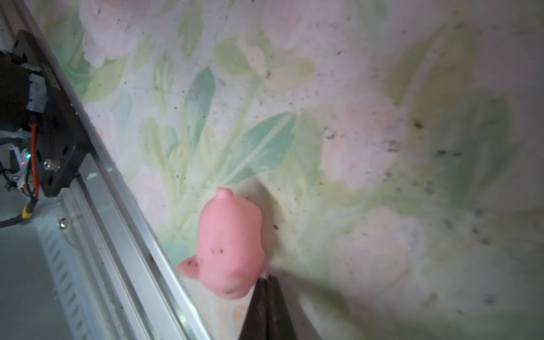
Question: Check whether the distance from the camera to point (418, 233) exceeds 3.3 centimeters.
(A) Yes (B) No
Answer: (A) Yes

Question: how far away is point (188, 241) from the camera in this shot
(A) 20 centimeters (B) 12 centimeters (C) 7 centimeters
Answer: (B) 12 centimeters

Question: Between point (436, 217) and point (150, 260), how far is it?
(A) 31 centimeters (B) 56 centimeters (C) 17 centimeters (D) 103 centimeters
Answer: (C) 17 centimeters

